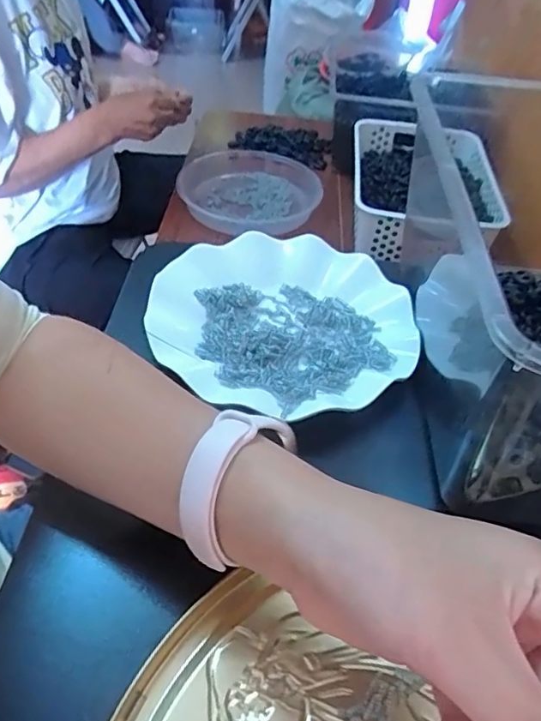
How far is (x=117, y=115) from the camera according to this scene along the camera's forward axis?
2.875 ft

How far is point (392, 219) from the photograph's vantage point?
2.415 feet

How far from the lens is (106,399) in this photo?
0.260 m

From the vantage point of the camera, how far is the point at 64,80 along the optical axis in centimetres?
89.6

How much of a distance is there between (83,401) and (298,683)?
6.34 inches

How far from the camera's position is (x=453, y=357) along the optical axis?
14.48 inches

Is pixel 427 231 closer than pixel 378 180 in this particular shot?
Yes

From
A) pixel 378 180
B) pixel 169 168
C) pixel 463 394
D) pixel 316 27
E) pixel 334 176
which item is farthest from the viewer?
pixel 316 27

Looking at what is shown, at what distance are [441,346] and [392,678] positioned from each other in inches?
8.29

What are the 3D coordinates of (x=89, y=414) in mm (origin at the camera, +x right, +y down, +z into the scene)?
(-85, 25, 262)

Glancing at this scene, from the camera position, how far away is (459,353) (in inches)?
14.64

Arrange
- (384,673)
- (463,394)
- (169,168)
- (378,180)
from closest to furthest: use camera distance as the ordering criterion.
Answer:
(384,673)
(463,394)
(378,180)
(169,168)

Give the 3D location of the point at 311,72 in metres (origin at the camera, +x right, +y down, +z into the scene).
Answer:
(0.115, -0.804, 1.551)

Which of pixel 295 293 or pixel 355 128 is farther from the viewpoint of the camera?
pixel 355 128

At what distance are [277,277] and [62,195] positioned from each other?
69.4cm

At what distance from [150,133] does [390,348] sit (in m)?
0.668

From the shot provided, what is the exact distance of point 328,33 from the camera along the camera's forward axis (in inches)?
57.84

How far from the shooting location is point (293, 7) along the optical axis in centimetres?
150.9

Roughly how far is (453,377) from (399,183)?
0.598 metres

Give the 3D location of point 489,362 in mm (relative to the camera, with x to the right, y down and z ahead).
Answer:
(141, 1, 353)

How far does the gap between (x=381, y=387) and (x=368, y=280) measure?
11.5 cm

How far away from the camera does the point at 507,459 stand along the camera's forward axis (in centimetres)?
26.5

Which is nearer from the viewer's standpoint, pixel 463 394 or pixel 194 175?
pixel 463 394
